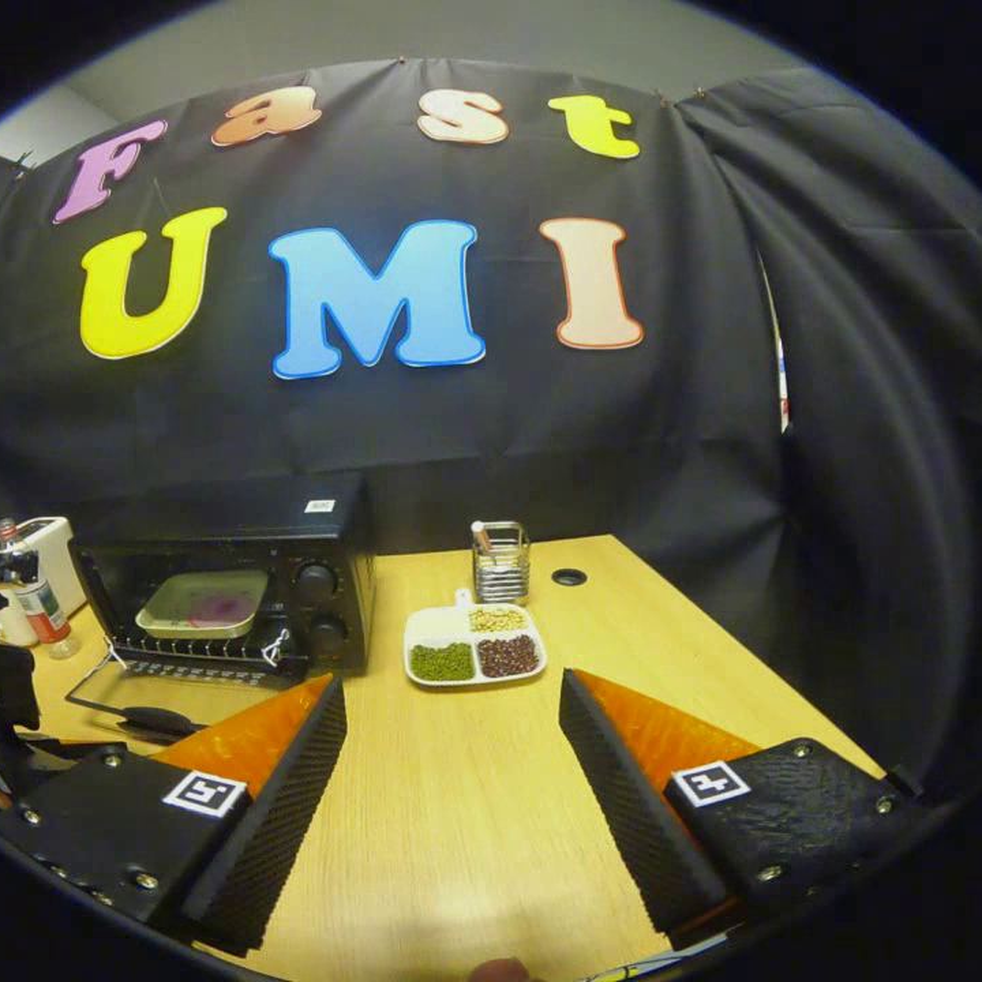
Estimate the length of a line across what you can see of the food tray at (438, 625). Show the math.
Actual size ≈ 16.0 cm
Edge pixels: (404, 641), (537, 633)
Size in the image = √((537 - 404)² + (641 - 633)²) = 133 px
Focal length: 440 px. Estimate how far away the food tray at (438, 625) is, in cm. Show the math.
Depth = focal length · actual size / size in the image = 440 · 16.0 / 133 = 52.9 cm
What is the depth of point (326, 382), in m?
0.658
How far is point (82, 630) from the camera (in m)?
0.452
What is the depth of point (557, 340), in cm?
66.8
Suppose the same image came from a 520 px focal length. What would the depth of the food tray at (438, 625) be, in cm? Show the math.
Depth = focal length · actual size / size in the image = 520 · 16.0 / 133 = 62.6 cm
